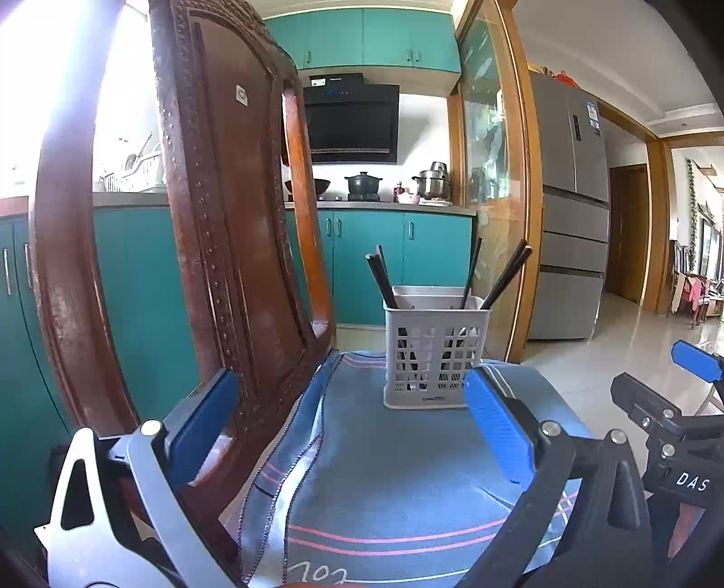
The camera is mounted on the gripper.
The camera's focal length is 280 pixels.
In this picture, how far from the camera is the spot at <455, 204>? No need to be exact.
176 centimeters from the camera.
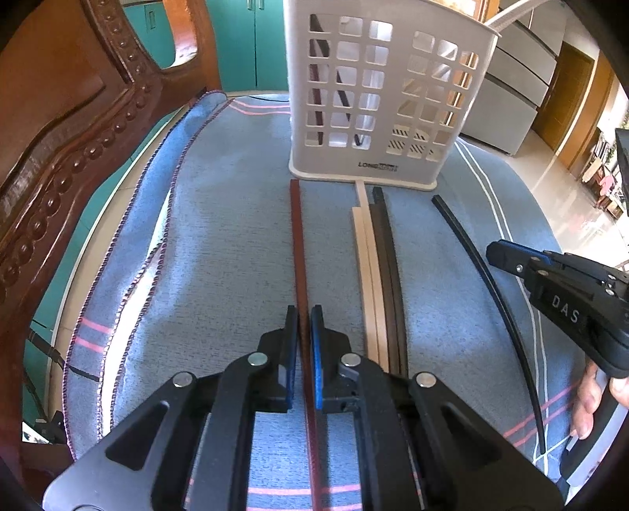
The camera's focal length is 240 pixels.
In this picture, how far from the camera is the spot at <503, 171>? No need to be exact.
22 centimeters from the camera.
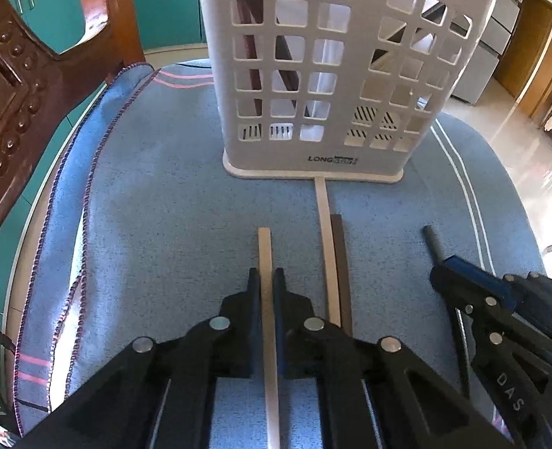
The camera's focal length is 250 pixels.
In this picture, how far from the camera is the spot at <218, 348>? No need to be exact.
7 centimeters from the camera.
